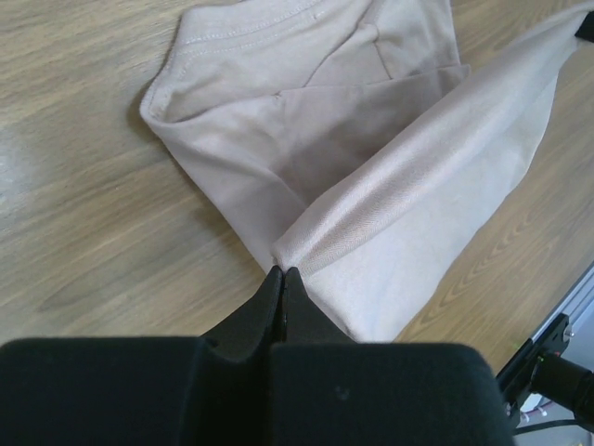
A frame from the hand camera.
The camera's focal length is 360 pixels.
Question: I want to know how far the spot at (245, 15) is from the camera. Measure in mm.
Answer: Around 206 mm

Question: What's the as-the-crow-flies distance from the spot at (184, 34) to the spot at (245, 15)? Measure in mm.
Answer: Around 39 mm

Question: Which of the spot at (465, 320) and the spot at (254, 33) is at the front, depth-wise?
Answer: The spot at (254, 33)

Question: Tell me how far into the scene the spot at (184, 34) sits, measured from the camera. Measure in mm.
Answer: Around 191 mm

